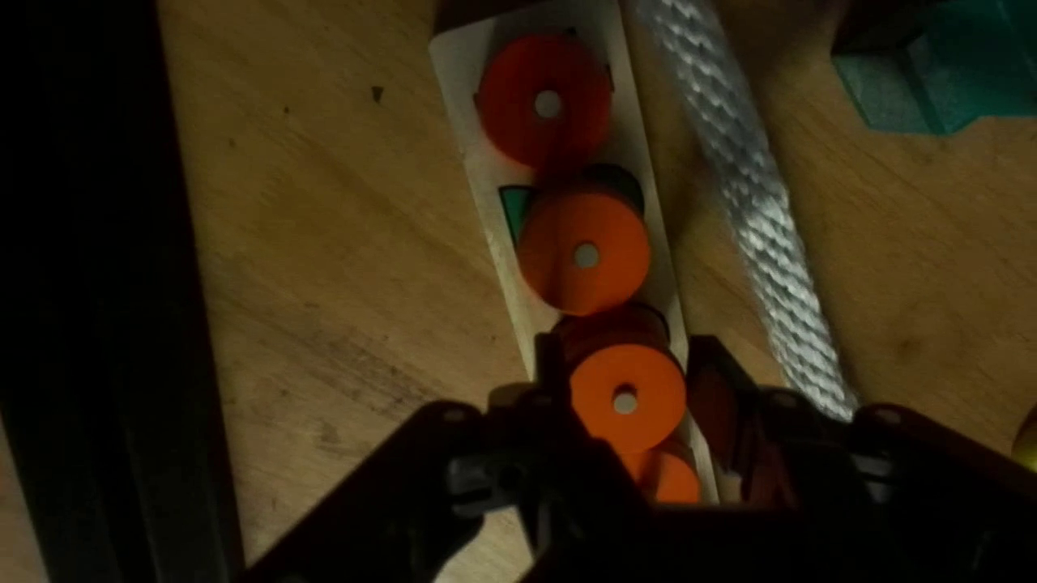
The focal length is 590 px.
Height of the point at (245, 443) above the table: 0 mm.
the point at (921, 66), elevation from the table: 38 mm.
